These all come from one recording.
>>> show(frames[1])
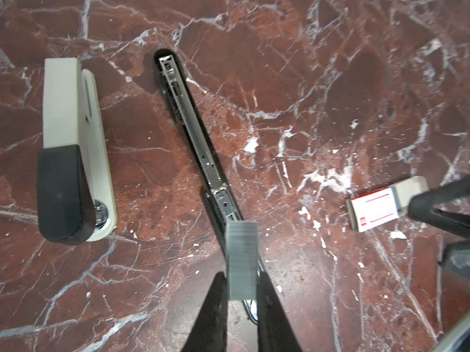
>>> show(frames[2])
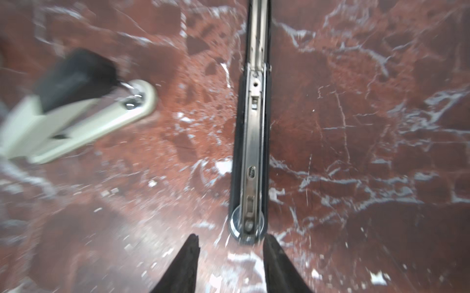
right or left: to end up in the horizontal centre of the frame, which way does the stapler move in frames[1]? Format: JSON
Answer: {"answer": "right"}
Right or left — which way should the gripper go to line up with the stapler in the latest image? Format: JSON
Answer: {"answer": "left"}
